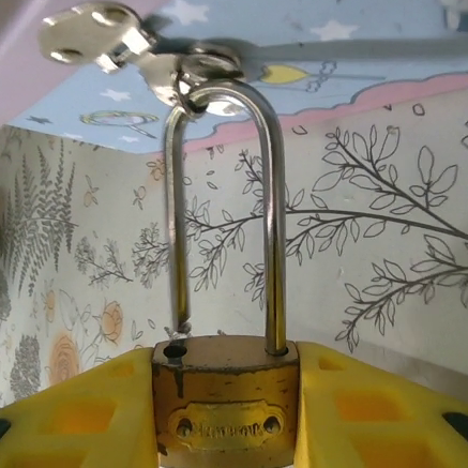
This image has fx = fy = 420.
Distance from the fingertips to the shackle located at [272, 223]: 3.7 centimetres.
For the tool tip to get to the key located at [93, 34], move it 2.1 centimetres left, 6.9 centimetres up and 0.2 centimetres forward.
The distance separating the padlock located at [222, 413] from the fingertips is 1.6 centimetres.
